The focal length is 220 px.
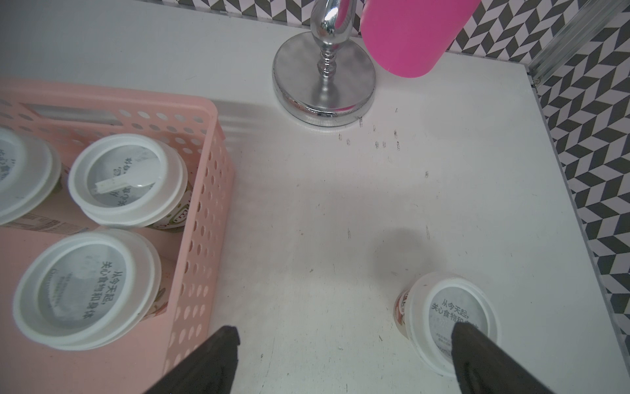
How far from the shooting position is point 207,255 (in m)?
0.189

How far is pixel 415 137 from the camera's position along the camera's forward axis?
0.323 m

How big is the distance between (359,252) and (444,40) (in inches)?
7.91

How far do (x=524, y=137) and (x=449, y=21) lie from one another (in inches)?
11.73

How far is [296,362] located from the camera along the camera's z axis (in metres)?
0.210

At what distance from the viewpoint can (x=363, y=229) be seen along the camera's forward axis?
0.265 m

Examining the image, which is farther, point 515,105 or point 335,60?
point 515,105

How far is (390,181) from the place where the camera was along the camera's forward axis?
0.292m

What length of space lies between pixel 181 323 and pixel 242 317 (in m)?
0.075

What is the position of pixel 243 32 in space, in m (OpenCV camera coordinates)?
(-0.135, -0.256, 0.349)

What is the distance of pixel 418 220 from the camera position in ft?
0.915

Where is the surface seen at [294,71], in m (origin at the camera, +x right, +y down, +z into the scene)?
(-0.047, -0.174, 0.307)

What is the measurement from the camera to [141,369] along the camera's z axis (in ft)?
0.619

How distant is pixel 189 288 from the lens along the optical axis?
0.516 ft

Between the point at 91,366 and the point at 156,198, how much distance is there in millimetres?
149

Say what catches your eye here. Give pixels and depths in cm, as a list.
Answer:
- reddish-bodied cup (443, 307): 18.1 cm

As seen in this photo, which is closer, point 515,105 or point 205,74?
point 205,74

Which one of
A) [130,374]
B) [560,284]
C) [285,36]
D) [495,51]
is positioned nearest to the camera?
[130,374]
